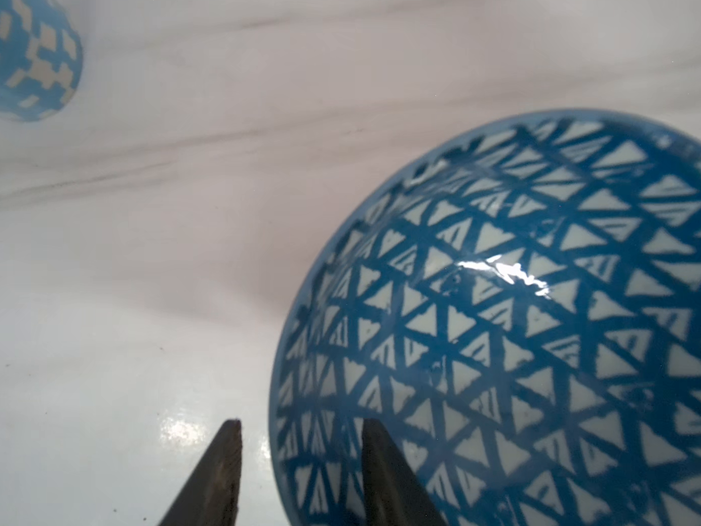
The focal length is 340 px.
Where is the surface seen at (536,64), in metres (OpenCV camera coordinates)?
(0.064, -0.066, 0.127)

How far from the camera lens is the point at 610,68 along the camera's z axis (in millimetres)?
133

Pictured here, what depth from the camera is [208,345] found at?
0.12 metres

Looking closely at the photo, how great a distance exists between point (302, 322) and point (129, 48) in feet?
0.34

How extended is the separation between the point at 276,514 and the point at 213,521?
0.09 m

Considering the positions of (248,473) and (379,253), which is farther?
(248,473)

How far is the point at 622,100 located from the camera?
0.446 ft

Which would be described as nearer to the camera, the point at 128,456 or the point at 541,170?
the point at 541,170

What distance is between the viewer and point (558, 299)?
0.12 meters

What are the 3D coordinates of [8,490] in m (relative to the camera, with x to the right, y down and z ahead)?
(-0.129, 0.081, 0.114)

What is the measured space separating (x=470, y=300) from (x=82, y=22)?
0.509 feet

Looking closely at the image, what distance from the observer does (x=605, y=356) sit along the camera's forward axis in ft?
0.39

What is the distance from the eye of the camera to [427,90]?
0.12 meters

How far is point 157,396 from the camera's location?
120 mm

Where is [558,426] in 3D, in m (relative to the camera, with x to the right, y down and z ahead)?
(0.065, 0.048, 0.121)

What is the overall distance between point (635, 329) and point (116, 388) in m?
0.17

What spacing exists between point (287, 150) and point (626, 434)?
0.13m

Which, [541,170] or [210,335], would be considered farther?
[210,335]

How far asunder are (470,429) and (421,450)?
0.02 metres

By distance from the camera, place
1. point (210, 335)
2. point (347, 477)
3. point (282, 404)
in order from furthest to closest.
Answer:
point (210, 335) → point (347, 477) → point (282, 404)

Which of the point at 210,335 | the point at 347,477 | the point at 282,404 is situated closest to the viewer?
the point at 282,404

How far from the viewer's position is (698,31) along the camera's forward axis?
13.7 centimetres

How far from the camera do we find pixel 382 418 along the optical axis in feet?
0.39
